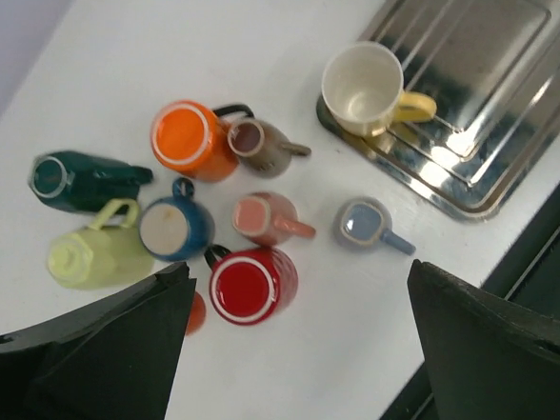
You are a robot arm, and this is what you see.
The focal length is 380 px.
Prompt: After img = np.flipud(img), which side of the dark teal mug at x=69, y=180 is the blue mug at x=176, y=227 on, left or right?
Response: Right

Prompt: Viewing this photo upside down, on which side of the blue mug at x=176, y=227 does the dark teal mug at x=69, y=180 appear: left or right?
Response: Right

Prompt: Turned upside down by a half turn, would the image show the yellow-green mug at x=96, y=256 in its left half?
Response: No

